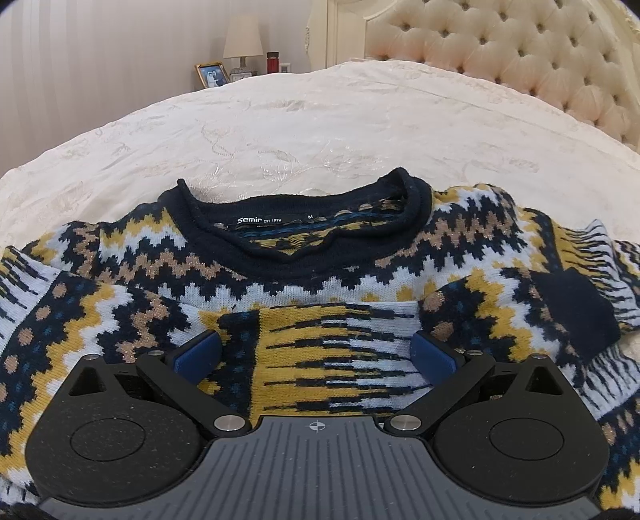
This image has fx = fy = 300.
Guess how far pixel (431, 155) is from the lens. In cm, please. 28.5cm
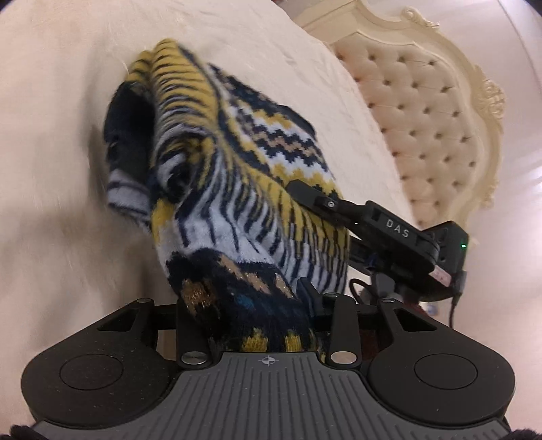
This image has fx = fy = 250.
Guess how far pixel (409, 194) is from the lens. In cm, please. 133.1cm
